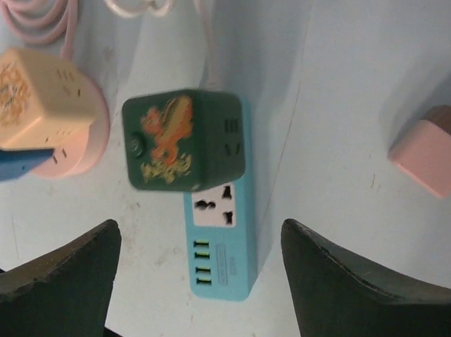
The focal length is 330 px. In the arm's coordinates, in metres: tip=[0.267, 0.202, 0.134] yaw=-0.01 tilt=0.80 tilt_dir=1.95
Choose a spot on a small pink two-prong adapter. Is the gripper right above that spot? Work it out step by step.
Small pink two-prong adapter: pixel (445, 151)
Where the gripper would land: (257, 184)
Gap right in the picture ≈ 0.117 m
Gap up in the picture ≈ 0.028 m
Picture right, in the arm's axes = (cos(yaw), sin(yaw)) = (cos(-0.01), sin(-0.01)) = (1.000, -0.010)
Picture up, in the arm's axes = (-sin(yaw), cos(yaw)) = (0.010, 1.000)
Move = gap right * picture right + gap up * picture up = 0.117 * (1.000, -0.010) + 0.028 * (0.010, 1.000) = (0.117, 0.027) m
Target = tip + move = (0.267, 0.202) + (0.117, 0.027) = (0.384, 0.229) m
Distance to move = sqrt(0.117^2 + 0.027^2) = 0.120 m
Lined up (within 0.02 m)? 0.120 >= 0.02, so no
